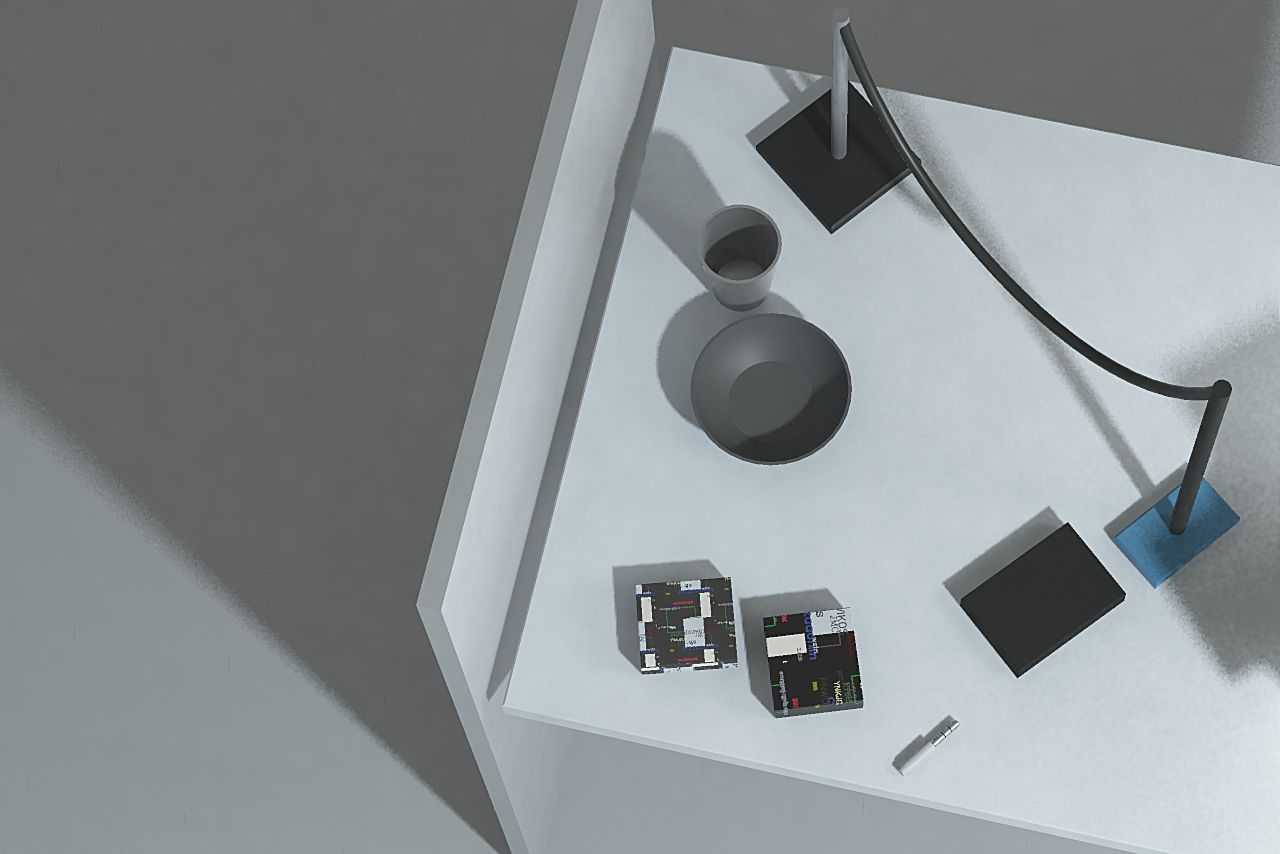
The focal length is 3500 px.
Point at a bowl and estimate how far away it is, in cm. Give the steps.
Pixel: (771, 389)
Endpoints: (690, 389), (851, 389)
Size in pixels = 851 − 690 = 161 px
Actual size ≈ 14.1 cm
Distance = focal length × actual size / size in pixels = 3500 × 14.1 / 161 = 306.5 cm
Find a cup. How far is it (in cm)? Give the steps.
Pixel: (739, 255)
Endpoints: (721, 304), (750, 206)
Size in pixels = √((750 − 721)² + (304 − 206)²) = 102 px
Actual size ≈ 9.4 cm
Distance = focal length × actual size / size in pixels = 3500 × 9.4 / 102 = 322.5 cm
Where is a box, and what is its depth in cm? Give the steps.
Pixel: (686, 626)
Endpoints: (638, 629), (734, 622)
Size in pixels = √((734 − 638)² + (629 − 622)²) = 96 px
Actual size ≈ 8.3 cm
Distance = focal length × actual size / size in pixels = 3500 × 8.3 / 96 = 302.6 cm
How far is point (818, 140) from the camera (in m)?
3.155
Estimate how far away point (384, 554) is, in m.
3.792
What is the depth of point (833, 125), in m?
3.083
